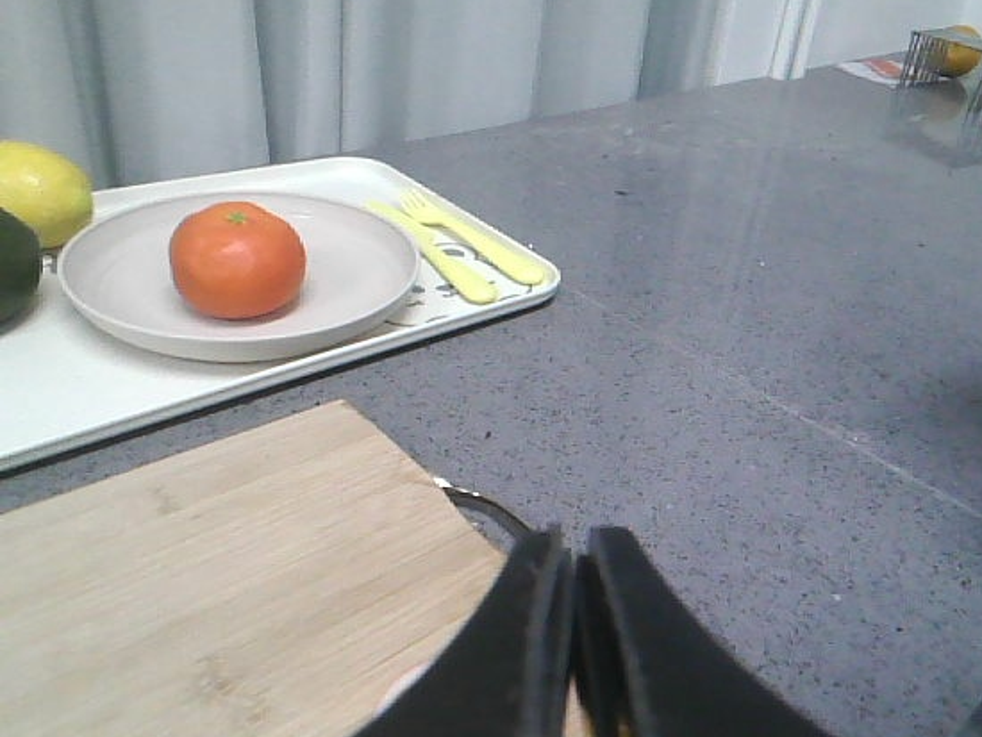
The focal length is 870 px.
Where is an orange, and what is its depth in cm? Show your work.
Position in the image: (236, 254)
Edge pixels: (238, 202), (238, 318)
Apparent size = 318 - 202 = 116 px
Physical size ≈ 6.6 cm
Distance from the camera = focal length · physical size / apparent size = 870 · 6.6 / 116 = 49.5 cm
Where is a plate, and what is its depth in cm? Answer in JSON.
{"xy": [363, 261], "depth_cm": 58.6}
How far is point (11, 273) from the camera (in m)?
0.45
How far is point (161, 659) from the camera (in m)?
0.30
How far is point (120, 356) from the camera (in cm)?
46.5
